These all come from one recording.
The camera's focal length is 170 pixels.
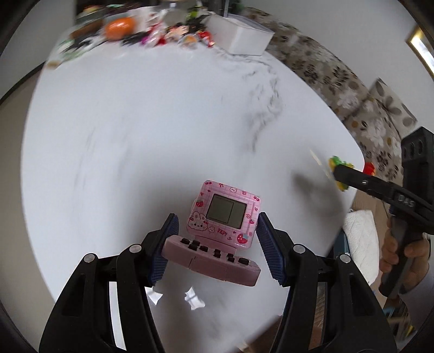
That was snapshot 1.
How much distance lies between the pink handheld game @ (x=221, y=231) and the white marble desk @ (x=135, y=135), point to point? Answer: The distance is about 19.5 centimeters.
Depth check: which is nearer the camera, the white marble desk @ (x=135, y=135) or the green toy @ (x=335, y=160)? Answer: The green toy.
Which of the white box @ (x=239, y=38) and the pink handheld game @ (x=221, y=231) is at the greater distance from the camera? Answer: The white box is further.
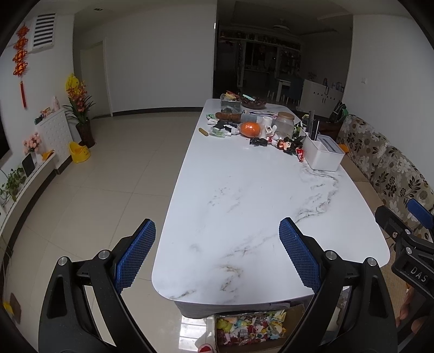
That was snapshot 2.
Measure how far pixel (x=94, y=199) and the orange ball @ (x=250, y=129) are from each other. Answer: 159.2 centimeters
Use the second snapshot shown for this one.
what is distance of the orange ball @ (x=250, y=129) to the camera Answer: Roughly 80.5 centimeters.
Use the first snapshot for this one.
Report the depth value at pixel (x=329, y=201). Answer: I'd say 26.6 centimeters.
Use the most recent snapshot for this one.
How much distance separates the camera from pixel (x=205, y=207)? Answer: The camera is 48.9 centimeters from pixel (x=205, y=207).
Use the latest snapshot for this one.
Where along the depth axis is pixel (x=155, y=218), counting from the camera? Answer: About 127.3 centimeters from the camera.
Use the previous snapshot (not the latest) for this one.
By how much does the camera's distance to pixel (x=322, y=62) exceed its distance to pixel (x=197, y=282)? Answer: Looks like 77.4 centimeters.
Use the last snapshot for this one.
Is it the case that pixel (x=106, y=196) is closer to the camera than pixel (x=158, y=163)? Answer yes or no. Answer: Yes
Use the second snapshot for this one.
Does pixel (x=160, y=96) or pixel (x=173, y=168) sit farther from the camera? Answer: I'd go with pixel (x=160, y=96).
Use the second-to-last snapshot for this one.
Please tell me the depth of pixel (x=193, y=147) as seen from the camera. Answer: It's 23.8 centimeters away.
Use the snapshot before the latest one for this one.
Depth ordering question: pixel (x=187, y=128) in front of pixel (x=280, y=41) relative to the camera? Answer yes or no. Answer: Yes
